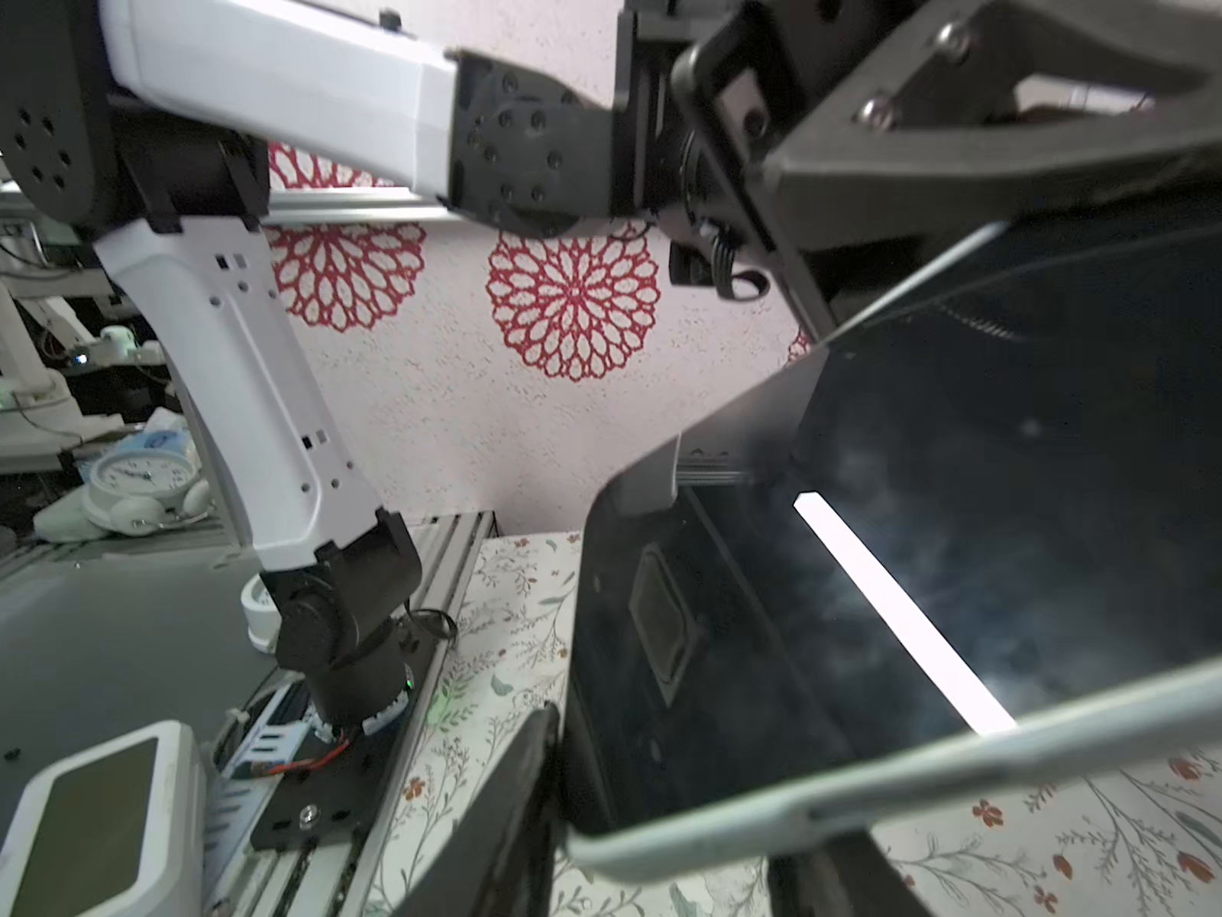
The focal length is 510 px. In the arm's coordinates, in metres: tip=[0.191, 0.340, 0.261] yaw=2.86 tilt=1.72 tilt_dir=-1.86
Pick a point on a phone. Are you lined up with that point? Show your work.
Phone: pixel (1020, 549)
Where the gripper would land if lowered straight down: (664, 741)
Gap right in the image ~ 0.041 m
Gap up in the image ~ -0.024 m, after correcting for the viewing angle (in raw pixels, the point is above the landing spot)
Image right, in the arm's axes = (cos(yaw), sin(yaw)) = (cos(2.86), sin(2.86)) = (-0.961, 0.278)
Image up, in the arm's axes = (-sin(yaw), cos(yaw)) = (-0.278, -0.961)
Move = gap right * image right + gap up * image up = 0.041 * (-0.961, 0.278) + (-0.024) * (-0.278, -0.961) = (-0.033, 0.034) m
Goal = tip + move = (0.191, 0.340) + (-0.033, 0.034) = (0.158, 0.374) m
Length of the move = sqrt((-0.033)**2 + 0.034**2) = 0.047 m
Lined up (within 0.02 m)? 0.047 >= 0.02, so no
